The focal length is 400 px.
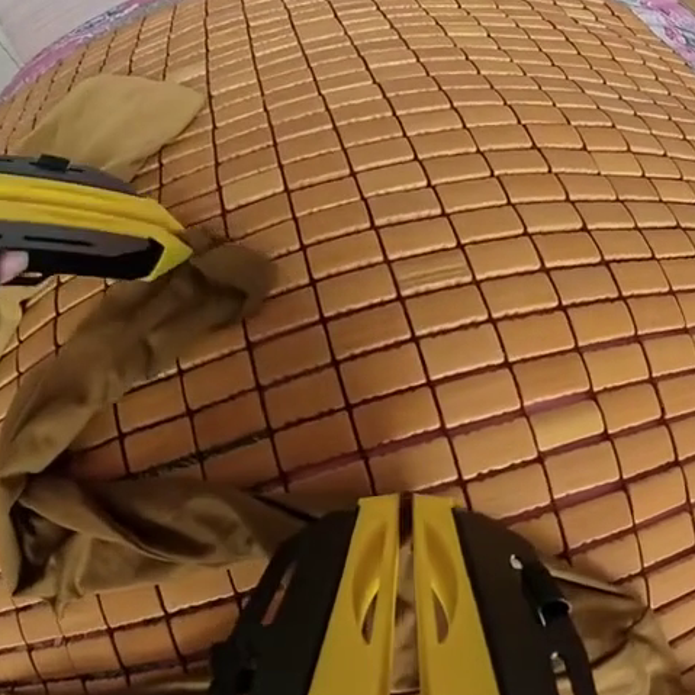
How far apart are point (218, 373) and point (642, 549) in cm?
23.4

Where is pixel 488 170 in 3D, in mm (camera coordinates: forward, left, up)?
(240, -80, 114)

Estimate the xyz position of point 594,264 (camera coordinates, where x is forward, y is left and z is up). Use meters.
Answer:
(0.210, -0.135, 0.056)

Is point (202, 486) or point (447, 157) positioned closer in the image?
point (202, 486)

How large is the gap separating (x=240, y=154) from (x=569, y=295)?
0.727 ft

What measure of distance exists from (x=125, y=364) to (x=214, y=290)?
0.202 feet

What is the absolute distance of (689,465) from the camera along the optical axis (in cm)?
16.2

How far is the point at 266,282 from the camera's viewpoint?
22.2 cm

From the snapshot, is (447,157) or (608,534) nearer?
(608,534)

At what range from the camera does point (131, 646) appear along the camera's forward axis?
15.8 cm

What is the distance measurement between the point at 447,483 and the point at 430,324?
0.078 meters

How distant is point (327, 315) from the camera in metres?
0.210

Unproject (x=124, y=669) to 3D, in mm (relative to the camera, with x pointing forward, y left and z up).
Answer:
(153, 130, -156)

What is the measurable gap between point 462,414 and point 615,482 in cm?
8.6

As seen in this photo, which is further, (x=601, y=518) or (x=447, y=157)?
(x=447, y=157)

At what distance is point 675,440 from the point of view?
6.59 inches

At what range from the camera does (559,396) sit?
18.3 centimetres

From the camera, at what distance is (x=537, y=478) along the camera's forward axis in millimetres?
168

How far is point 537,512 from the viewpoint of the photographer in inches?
6.39

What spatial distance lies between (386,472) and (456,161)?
0.193 meters

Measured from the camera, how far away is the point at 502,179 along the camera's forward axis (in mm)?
237
